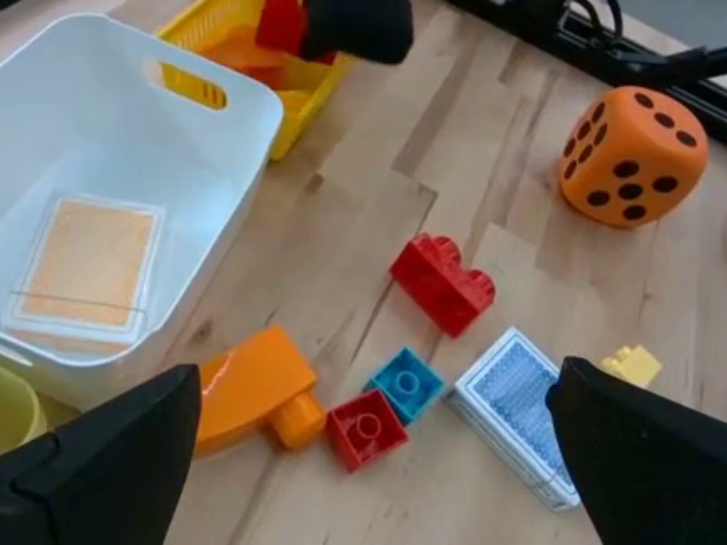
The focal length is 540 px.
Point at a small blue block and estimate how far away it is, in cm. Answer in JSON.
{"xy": [406, 378], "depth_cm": 30.5}
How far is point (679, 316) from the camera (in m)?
0.412
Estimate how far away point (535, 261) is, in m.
0.406
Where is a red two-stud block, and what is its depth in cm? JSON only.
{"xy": [453, 291], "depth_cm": 33.4}
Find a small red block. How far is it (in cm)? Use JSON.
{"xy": [283, 17], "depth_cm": 41.3}
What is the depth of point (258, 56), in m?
0.411
